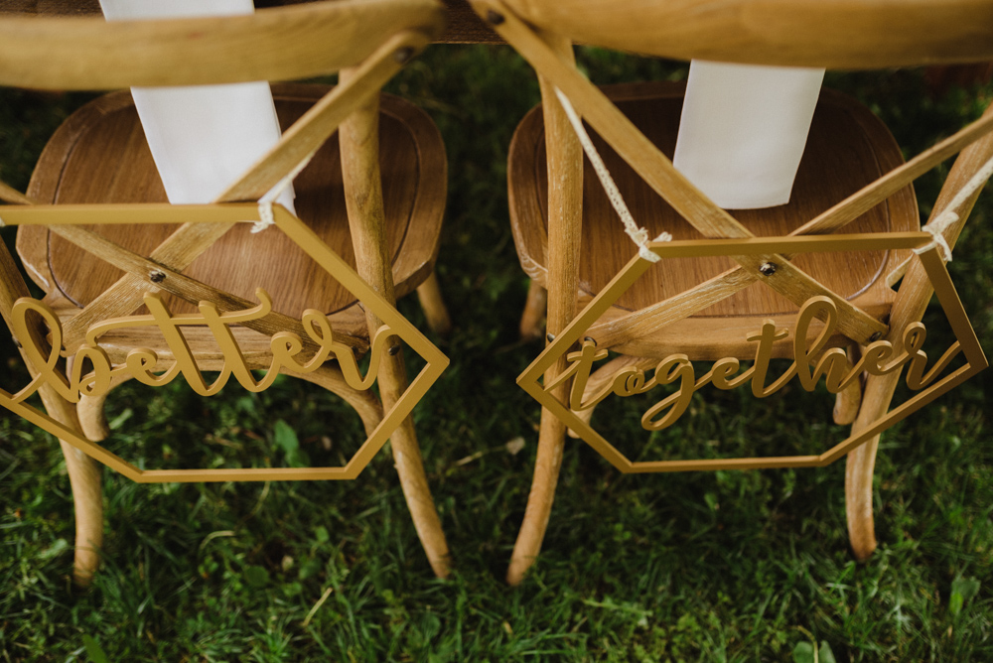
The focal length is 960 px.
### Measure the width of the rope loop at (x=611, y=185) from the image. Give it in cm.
0.9 centimetres

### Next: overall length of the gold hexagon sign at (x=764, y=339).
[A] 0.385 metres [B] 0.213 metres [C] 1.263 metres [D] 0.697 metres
A

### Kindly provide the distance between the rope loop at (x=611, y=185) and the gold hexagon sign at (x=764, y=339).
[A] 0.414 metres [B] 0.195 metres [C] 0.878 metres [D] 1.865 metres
B

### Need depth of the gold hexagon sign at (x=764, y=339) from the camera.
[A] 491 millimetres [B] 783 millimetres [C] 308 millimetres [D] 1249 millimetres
B

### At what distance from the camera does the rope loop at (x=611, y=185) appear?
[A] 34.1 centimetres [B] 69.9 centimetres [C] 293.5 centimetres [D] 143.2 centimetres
B

